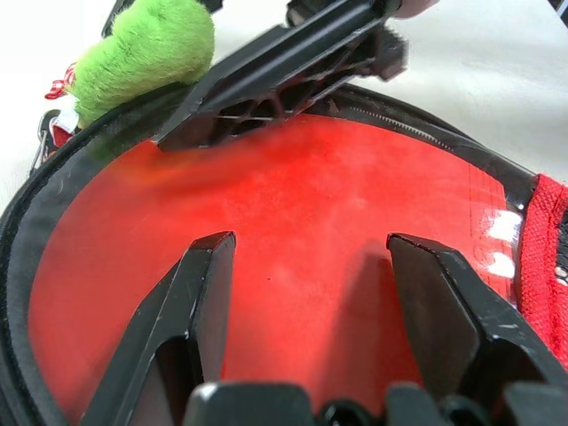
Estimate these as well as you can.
**Question:** the camera and the spot at pixel (x=193, y=226) more than 8 cm apart? Reply YES or NO.
**Answer:** YES.

**Question:** the camera and the spot at pixel (x=28, y=409) more than 3.5 cm apart? Reply YES or NO.
**Answer:** YES.

**Question:** the camera and the spot at pixel (x=533, y=208) more than 30 cm apart? Reply YES or NO.
**Answer:** NO.

**Question:** the camera and the spot at pixel (x=106, y=137) more than 33 cm apart? Reply YES or NO.
**Answer:** NO.

**Question:** the camera and the spot at pixel (x=368, y=244) more than 20 cm apart? Reply YES or NO.
**Answer:** NO.

